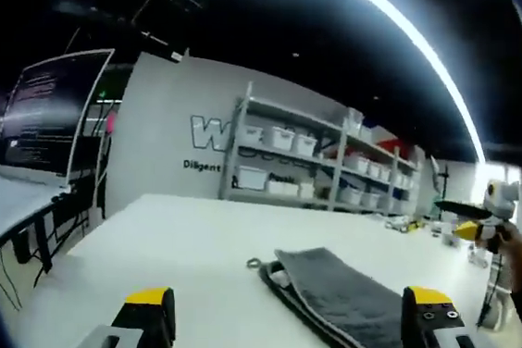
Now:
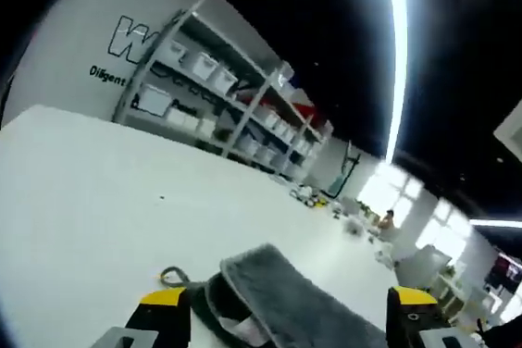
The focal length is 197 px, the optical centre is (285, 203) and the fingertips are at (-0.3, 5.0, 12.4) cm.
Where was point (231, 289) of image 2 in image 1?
[284, 267]
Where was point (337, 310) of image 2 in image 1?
[372, 288]
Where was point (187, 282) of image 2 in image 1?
[259, 264]
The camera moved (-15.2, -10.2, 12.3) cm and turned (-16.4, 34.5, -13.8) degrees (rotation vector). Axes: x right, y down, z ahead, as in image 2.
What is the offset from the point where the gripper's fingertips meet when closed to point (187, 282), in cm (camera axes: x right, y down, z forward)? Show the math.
Same point in image 1: (259, 264)
Lens distortion: too large to triangulate
Depth ≈ 18.1 cm
Right of the camera ≈ -10.6 cm
Down from the camera ≈ 8.5 cm
From the fingertips = (right, down, depth) - fingertips = (-10.6, 8.5, 18.1) - (-0.3, 5.0, 12.4) = (-10.3, 3.5, 5.7) cm
Between the fingers? no
